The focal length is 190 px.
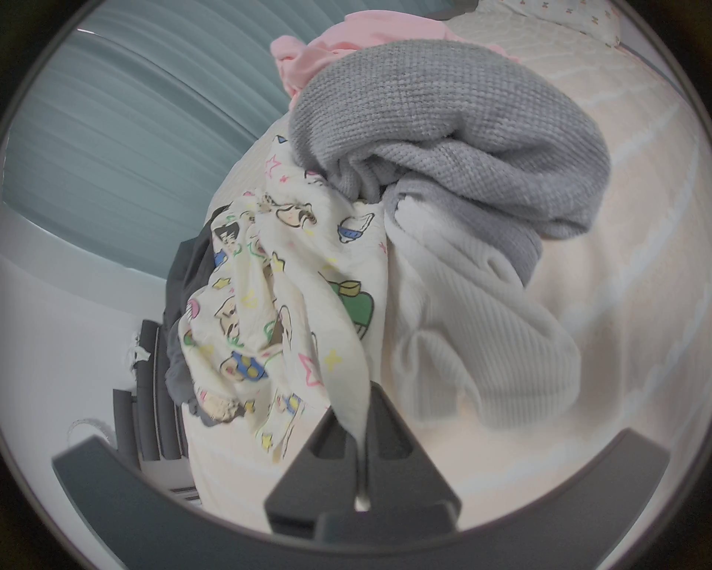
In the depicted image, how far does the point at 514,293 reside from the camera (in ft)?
0.231

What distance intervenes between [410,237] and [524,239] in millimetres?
60

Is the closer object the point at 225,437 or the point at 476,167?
the point at 476,167

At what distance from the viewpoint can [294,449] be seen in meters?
0.146

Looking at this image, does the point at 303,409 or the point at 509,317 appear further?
the point at 303,409

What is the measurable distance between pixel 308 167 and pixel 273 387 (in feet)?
0.698

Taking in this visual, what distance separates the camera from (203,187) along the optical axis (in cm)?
102.4

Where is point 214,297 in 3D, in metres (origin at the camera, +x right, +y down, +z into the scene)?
(-0.157, 0.013, 0.183)

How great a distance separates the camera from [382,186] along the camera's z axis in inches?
4.97

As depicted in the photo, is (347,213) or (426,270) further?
(347,213)

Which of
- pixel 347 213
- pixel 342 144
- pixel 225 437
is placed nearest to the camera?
pixel 342 144

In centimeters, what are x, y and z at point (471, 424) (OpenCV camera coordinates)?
(7.0, 8.4, 8.9)

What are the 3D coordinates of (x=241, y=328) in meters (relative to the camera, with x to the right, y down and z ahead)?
(-0.105, 0.039, 0.159)

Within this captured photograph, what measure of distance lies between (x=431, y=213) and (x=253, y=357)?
7.89 inches

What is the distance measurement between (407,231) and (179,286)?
0.354 metres

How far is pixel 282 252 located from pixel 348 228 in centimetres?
4.2

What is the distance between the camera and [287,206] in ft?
0.397

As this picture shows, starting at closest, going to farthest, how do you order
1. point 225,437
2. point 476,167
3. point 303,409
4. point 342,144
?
point 476,167 < point 342,144 < point 303,409 < point 225,437

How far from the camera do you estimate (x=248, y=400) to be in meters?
0.161

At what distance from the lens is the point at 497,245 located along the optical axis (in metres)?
0.078

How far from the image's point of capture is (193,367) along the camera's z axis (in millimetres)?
146

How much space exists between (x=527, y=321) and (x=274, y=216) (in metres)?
0.149

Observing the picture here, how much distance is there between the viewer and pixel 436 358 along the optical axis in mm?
90
